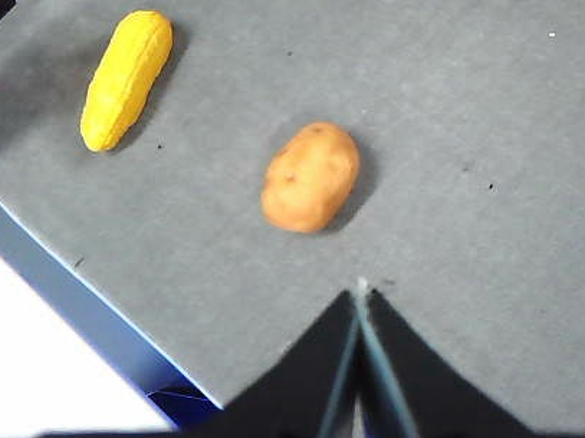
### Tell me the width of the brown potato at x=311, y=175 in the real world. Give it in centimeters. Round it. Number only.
6

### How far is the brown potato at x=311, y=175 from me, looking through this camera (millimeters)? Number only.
464

